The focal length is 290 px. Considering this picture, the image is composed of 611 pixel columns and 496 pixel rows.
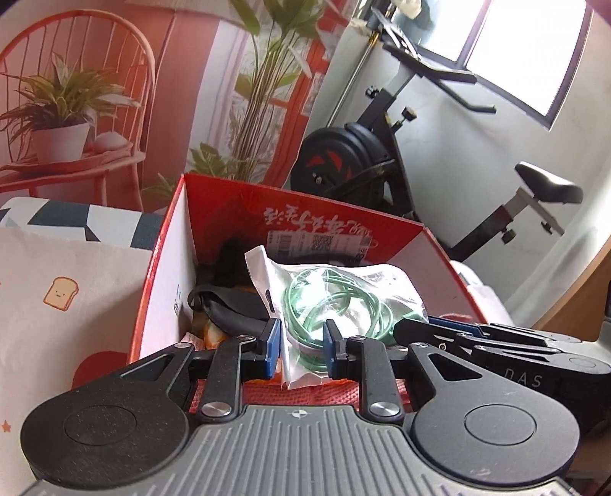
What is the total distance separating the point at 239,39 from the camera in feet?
1.719

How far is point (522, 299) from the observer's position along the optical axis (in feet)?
2.775

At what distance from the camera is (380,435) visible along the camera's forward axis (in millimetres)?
51

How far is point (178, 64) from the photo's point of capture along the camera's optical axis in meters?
0.490

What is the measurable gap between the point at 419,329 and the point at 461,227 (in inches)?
42.61

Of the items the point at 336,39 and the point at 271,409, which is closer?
the point at 271,409

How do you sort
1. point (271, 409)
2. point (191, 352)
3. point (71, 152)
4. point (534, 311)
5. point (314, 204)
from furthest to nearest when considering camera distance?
1. point (534, 311)
2. point (71, 152)
3. point (314, 204)
4. point (191, 352)
5. point (271, 409)

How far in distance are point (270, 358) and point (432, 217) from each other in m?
1.230

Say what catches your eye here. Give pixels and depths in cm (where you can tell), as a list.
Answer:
- navy-and-white geometric fabric [69, 221]: 32.4 cm
- black exercise bike [382, 153]: 97.6 cm
- dark-framed window [535, 50]
- potted plant [57, 115]
- pale wall [497, 145]: 87.1 cm
- tall leafy plant [264, 95]: 69.2 cm

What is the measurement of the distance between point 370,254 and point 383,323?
195 mm

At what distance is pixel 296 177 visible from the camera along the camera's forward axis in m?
1.288

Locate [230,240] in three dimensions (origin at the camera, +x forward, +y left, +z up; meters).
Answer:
(0.303, 0.076, 0.019)

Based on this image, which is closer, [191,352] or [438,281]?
[191,352]

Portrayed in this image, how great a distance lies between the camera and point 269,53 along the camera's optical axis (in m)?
0.599

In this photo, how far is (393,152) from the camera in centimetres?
95.7

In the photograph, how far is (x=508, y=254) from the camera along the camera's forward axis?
95.2 cm

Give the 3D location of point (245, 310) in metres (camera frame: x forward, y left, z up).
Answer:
(0.247, 0.049, -0.047)

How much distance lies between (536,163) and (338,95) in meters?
0.976
